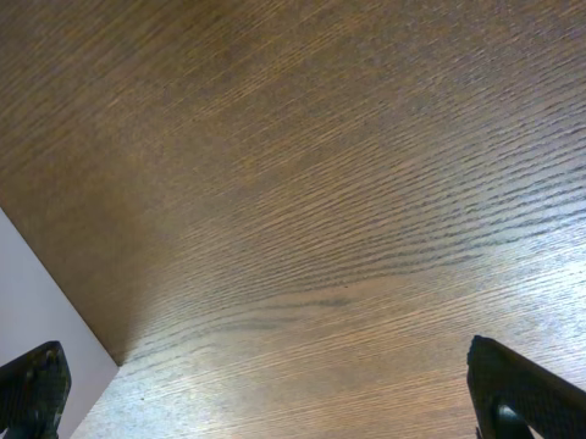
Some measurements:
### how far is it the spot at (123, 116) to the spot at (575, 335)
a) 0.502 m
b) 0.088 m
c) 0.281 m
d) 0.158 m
c)

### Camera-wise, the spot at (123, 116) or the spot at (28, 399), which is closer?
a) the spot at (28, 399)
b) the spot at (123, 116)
a)

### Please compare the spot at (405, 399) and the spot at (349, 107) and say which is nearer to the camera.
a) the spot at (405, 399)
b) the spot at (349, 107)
b)

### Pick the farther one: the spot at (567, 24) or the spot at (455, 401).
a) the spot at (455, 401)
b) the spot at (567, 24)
a)

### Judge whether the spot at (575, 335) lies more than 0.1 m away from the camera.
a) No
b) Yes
b)

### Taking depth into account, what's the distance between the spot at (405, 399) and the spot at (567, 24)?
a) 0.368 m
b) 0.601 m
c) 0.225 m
c)

